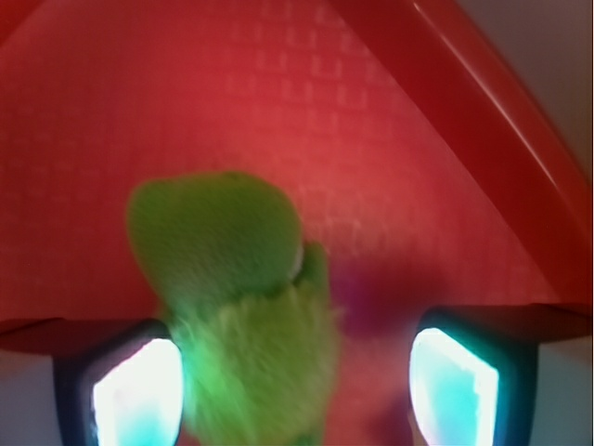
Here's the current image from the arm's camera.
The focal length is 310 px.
The spot at (221, 121) has a depth from the camera of 9.8 centimetres.
The picture puts the spot at (367, 81) at a depth of 10.1 centimetres.
From where the picture was taken, the spot at (416, 108) is about 10.2 centimetres away.
The depth at the spot at (342, 292) is 9.9 centimetres.
The spot at (296, 74) lies at roughly 9.9 centimetres from the camera.
The spot at (429, 229) is at a depth of 10.2 centimetres.
In this image, the depth of the spot at (25, 137) is roughly 9.3 centimetres.
